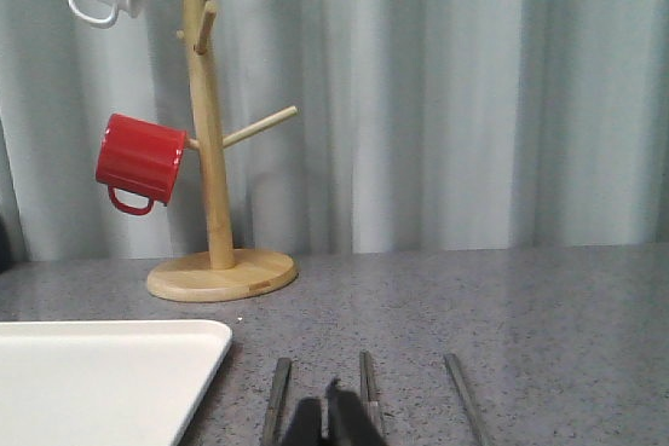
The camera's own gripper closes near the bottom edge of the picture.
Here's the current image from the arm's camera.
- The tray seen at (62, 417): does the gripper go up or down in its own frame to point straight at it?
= down
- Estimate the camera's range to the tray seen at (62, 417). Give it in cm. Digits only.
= 35.5
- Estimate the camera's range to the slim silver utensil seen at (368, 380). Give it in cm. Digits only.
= 38.3
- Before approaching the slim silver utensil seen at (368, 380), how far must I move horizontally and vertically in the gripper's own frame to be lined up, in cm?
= 2.8 to the right, 12.6 down
